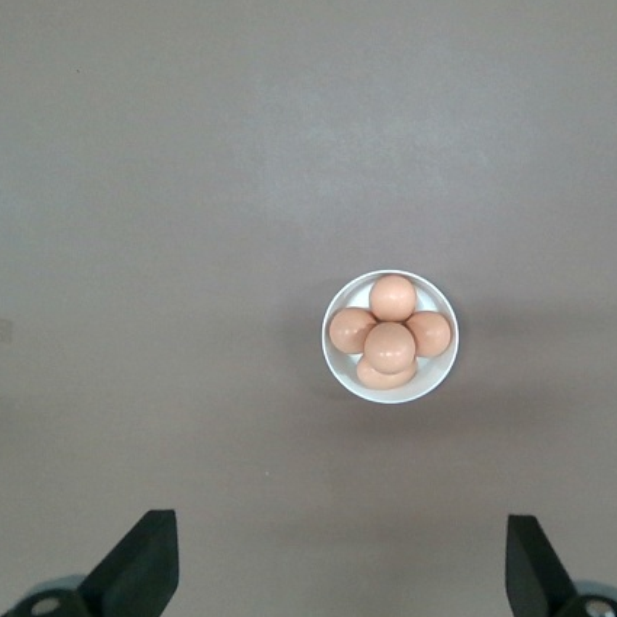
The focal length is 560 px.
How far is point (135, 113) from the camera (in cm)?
51.3
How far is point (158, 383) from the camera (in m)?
0.557
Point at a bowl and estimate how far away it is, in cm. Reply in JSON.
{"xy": [337, 370], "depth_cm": 50.5}
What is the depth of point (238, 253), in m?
0.531
